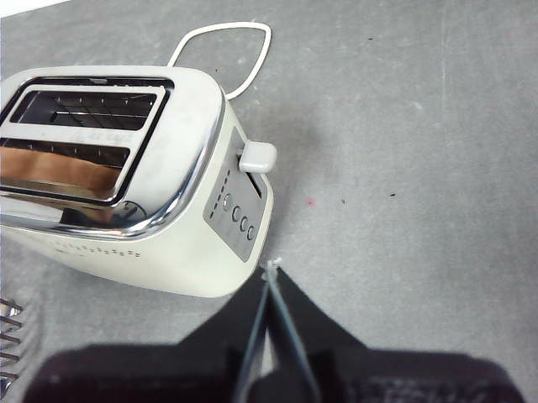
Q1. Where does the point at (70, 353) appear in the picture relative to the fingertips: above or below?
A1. below

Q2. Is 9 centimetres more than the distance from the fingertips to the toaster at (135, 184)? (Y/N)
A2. N

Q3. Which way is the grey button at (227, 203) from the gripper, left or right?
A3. left

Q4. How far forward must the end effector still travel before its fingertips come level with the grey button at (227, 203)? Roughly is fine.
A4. 16 centimetres

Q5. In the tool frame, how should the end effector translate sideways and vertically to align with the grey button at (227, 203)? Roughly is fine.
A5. 4 centimetres left and 4 centimetres down

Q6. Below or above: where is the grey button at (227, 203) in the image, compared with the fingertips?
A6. above

